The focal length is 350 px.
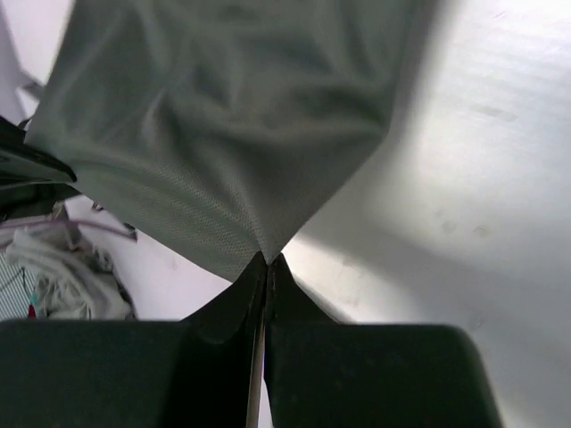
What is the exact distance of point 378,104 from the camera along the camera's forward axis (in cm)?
16.3

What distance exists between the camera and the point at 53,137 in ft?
0.722

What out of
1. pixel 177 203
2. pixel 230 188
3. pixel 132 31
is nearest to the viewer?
pixel 230 188

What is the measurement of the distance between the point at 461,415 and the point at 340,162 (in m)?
0.154

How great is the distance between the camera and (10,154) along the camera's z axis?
8.32 inches

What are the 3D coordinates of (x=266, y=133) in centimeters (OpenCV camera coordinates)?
(-1.0, -4.6, 18.5)

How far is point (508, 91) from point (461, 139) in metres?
0.025

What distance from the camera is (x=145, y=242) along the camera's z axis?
481 mm

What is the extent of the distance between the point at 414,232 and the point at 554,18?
0.102 metres

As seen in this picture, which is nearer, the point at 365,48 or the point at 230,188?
the point at 365,48

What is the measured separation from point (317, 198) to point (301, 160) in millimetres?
21

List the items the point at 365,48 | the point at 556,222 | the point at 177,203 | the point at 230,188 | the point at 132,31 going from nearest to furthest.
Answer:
the point at 556,222 < the point at 365,48 < the point at 230,188 < the point at 177,203 < the point at 132,31

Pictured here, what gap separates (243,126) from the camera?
0.191 metres

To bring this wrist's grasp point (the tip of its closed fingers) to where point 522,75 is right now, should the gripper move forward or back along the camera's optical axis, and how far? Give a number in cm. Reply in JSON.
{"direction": "back", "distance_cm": 2.4}

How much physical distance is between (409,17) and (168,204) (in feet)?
0.507

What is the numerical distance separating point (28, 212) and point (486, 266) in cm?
50.5

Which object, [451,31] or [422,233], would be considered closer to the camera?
[451,31]

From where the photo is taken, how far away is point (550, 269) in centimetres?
14.3

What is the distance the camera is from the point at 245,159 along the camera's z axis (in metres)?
0.185

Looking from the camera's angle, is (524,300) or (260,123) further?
(260,123)

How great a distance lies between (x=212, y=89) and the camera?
20.3 cm

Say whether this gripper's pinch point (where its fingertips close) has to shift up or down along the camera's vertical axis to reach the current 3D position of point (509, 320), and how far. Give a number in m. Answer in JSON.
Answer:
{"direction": "down", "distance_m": 0.031}

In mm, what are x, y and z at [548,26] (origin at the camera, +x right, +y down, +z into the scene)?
(88, -65, 116)

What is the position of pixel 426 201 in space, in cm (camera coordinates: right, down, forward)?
(6.9, -0.9, 17.0)

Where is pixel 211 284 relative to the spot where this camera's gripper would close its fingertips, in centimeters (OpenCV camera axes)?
(-7.3, 5.4, 22.6)

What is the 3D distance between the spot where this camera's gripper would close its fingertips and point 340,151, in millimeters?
65

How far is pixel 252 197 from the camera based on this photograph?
16.8cm
